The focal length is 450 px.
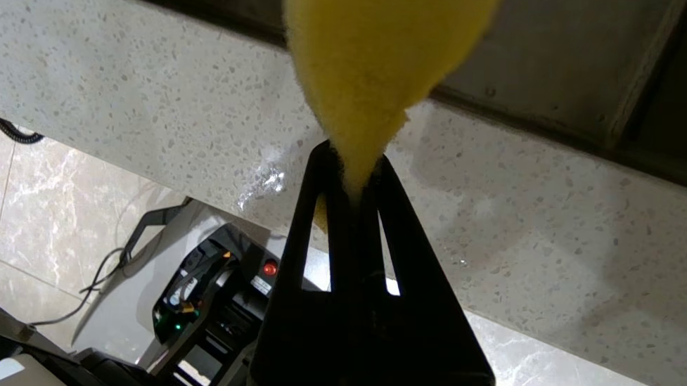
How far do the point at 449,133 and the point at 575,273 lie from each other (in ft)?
0.331

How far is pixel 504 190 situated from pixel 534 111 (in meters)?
0.215

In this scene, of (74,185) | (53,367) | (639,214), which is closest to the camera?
(639,214)

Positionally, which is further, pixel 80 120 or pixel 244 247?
pixel 244 247

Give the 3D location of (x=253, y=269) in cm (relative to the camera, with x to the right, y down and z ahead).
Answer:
(-20.0, 16.9, 99.5)

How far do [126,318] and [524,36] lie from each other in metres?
0.998

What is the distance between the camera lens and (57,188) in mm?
1278

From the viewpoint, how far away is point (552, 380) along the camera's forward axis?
120.1 cm

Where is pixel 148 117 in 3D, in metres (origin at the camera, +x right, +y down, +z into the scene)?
(-0.122, -0.047, 0.271)

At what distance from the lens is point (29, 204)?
4.258ft

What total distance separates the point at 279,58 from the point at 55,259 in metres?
1.394

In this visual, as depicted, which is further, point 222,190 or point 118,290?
point 118,290

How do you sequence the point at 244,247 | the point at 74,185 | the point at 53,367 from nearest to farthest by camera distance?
the point at 53,367 < the point at 244,247 < the point at 74,185

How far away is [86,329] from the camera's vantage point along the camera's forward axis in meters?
1.032

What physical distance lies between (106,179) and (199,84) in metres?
1.163

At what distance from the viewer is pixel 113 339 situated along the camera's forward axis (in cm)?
103.4

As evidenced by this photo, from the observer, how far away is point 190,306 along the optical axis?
3.361 ft

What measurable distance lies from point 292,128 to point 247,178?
41 millimetres

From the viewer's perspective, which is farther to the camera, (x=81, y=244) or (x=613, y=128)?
(x=81, y=244)

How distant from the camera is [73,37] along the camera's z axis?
10.55 inches

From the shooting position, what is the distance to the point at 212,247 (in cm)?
99.5

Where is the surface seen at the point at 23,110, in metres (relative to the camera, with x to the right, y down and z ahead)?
(-0.214, -0.055, 0.282)

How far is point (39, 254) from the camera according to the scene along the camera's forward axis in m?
1.329
